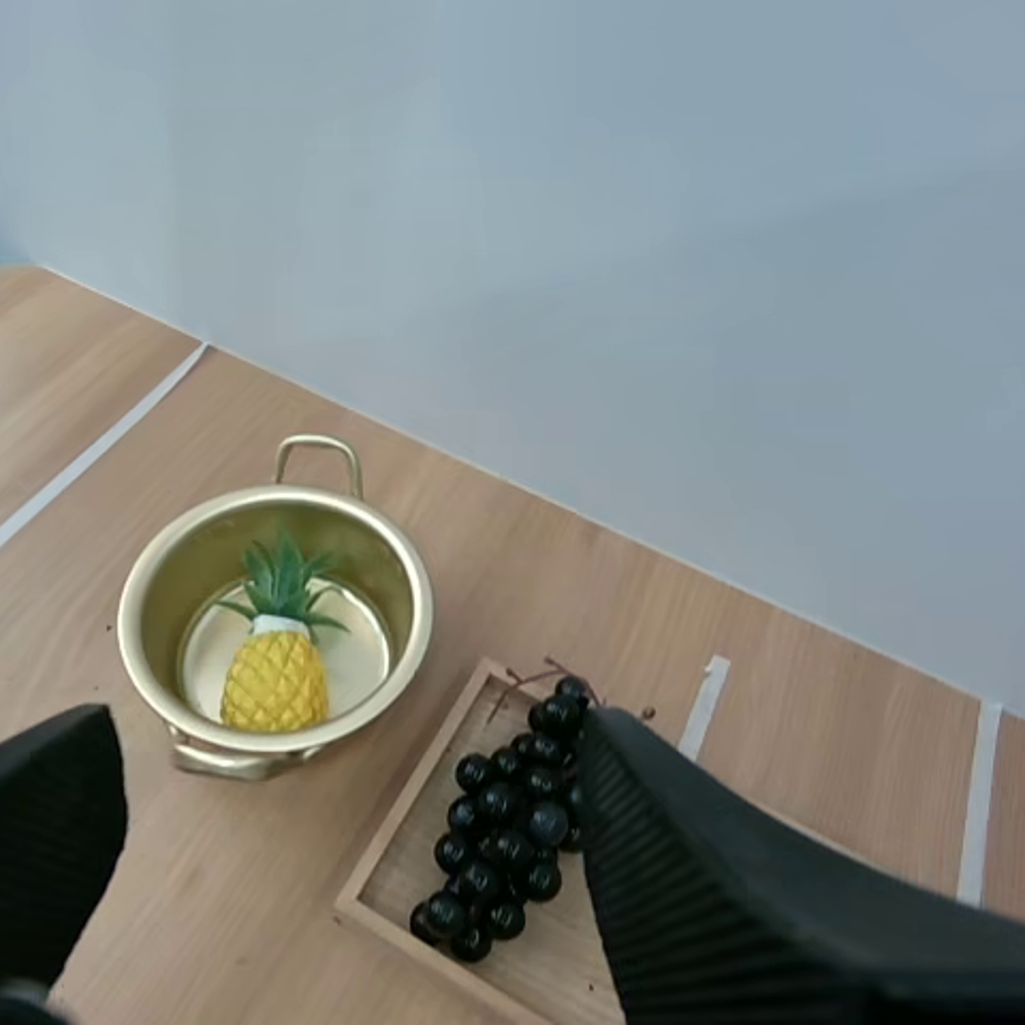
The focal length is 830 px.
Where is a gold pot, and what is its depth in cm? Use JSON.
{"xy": [176, 639], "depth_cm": 49.0}
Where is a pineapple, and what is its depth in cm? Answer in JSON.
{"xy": [276, 677], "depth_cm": 43.5}
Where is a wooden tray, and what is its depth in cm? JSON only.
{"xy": [547, 976], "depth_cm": 40.6}
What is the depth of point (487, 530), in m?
0.58
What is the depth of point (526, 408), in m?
0.55
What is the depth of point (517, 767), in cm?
43.7
